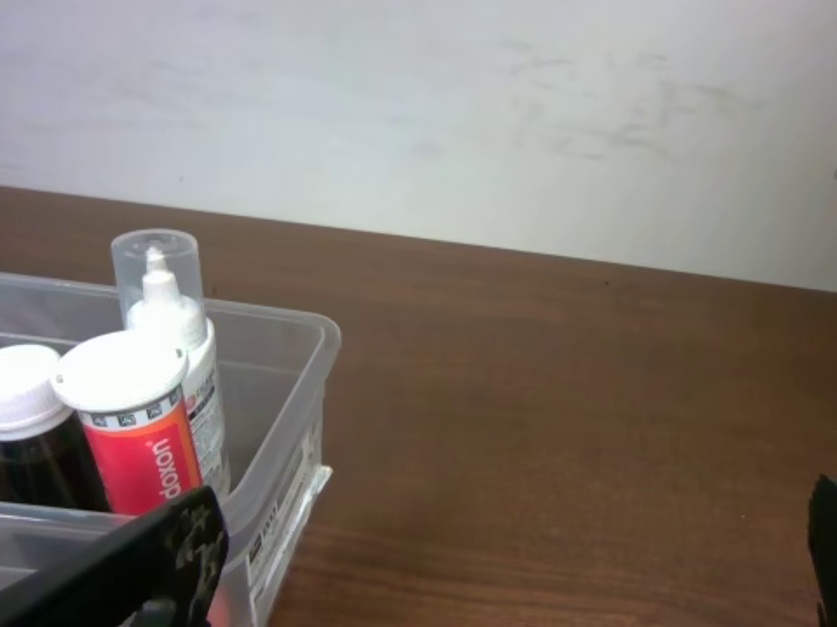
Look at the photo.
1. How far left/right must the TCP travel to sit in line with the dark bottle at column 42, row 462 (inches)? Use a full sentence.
Measured sideways from the fingers, the position of the dark bottle at column 42, row 462 is 6 in left.
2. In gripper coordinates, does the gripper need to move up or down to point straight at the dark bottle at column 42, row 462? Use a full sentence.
In the tool frame, the vertical direction toward the dark bottle at column 42, row 462 is down.
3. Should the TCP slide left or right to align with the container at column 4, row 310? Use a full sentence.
With respect to the fingers, the container at column 4, row 310 is located on the left.
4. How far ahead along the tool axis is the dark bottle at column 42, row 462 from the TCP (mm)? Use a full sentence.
Projected onto the approach axis, the distance from the fingertips to the dark bottle at column 42, row 462 comes to 79 mm.
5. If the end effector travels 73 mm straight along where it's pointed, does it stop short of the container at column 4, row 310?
Yes
